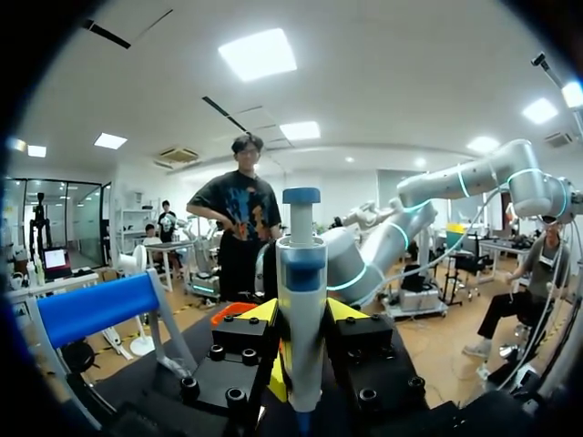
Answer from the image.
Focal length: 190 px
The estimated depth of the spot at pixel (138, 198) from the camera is 3.32 m.
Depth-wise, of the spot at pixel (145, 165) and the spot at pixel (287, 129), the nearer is the spot at pixel (287, 129).
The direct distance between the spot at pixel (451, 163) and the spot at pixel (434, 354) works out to 4.54 m.
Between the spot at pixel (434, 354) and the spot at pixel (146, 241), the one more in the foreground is the spot at pixel (434, 354).
